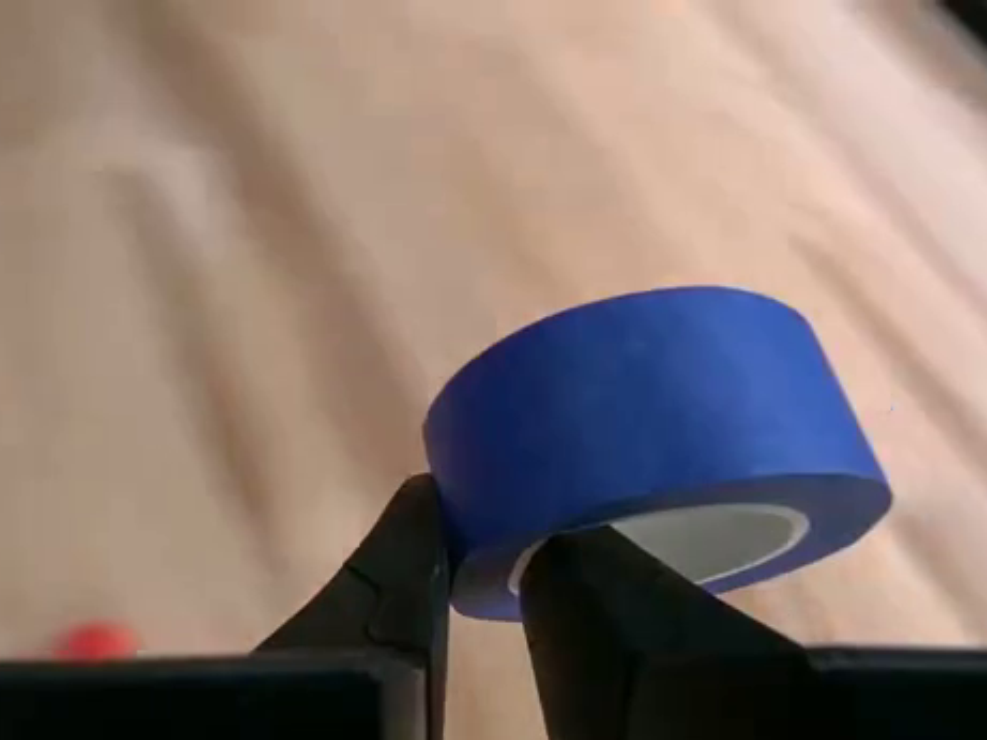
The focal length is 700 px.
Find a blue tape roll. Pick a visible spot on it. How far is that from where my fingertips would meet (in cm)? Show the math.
Where the fingertips would meet: at (490, 503), depth ≈ 10.9 cm
Blue tape roll: at (647, 418), depth ≈ 7.7 cm
Ahead = object depth − fingertip depth = 7.7 − 10.9 = -3.2 cm
Right of the fingertips ≈ 1.4 cm
Down from the fingertips ≈ -1.5 cm
Straight-line distance = √(ahead² + right² + down²) = √((-3.2)² + 1.4² + (-1.5)²) = 3.8 cm
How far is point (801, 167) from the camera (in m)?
0.321
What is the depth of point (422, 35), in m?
0.365
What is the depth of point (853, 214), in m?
0.310
